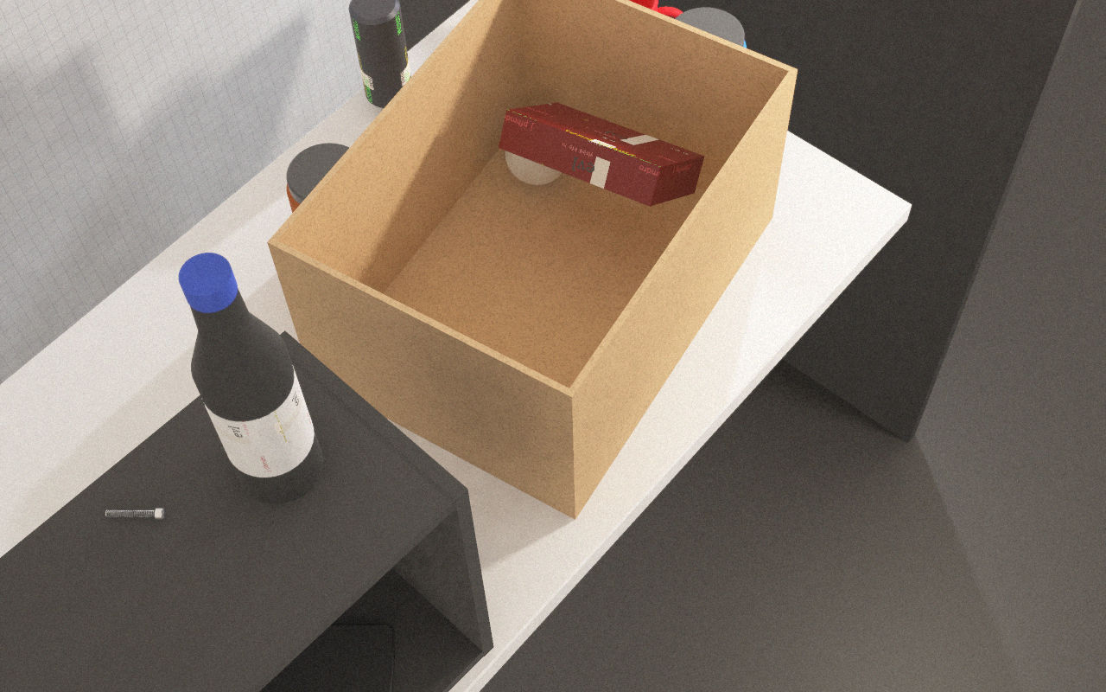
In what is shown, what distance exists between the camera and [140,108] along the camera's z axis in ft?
5.745

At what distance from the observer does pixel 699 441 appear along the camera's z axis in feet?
4.471

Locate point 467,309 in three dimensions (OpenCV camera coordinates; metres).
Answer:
(-0.085, -0.037, 1.434)

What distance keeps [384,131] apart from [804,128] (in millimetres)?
849

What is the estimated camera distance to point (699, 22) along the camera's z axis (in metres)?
1.464

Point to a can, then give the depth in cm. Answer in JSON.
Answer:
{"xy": [380, 48], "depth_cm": 150.1}

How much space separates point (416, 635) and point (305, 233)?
362 millimetres

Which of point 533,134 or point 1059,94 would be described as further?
point 1059,94

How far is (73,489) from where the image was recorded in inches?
52.75

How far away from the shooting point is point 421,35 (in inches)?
112.56

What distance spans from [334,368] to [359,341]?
90 millimetres

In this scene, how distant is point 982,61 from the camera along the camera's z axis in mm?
1671

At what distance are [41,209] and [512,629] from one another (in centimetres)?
84.3

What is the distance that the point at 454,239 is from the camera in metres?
1.481

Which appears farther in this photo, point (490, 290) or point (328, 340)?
point (490, 290)

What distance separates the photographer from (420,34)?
9.388 ft

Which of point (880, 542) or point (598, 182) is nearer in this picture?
point (598, 182)

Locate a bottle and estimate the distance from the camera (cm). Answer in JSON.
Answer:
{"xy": [249, 387], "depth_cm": 86.8}

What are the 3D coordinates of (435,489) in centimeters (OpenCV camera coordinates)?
(-8.2, 9.9, 99.3)
